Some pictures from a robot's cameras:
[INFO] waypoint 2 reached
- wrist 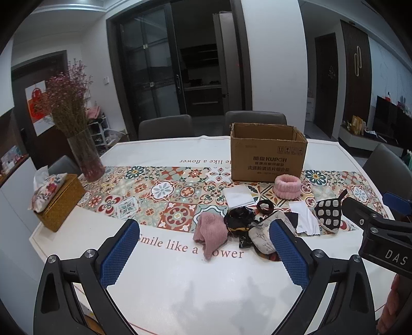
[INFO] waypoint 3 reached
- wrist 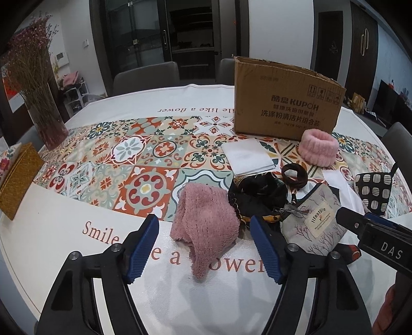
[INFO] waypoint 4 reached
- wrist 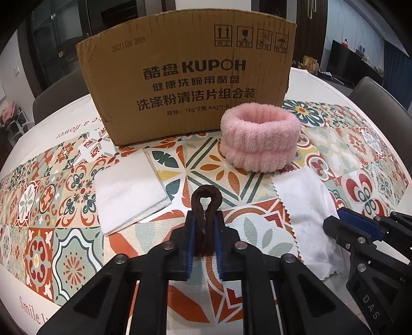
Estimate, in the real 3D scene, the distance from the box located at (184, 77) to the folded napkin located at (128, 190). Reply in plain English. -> The straight-line distance between the box located at (184, 77) and the folded napkin located at (128, 190) is 0.4 ft.
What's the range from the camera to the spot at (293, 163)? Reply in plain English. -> The estimated depth of the spot at (293, 163) from the camera is 0.5 ft.
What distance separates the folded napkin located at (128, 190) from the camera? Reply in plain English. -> The camera sees the folded napkin located at (128, 190) at a depth of 0.5 ft.
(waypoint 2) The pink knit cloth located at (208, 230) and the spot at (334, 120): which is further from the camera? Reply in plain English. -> Checking the pink knit cloth located at (208, 230) against the spot at (334, 120), the farther from the camera turns out to be the spot at (334, 120).
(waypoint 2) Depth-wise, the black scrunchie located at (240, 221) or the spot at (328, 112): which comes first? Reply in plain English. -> Between the black scrunchie located at (240, 221) and the spot at (328, 112), the one closer to the camera is the black scrunchie located at (240, 221).
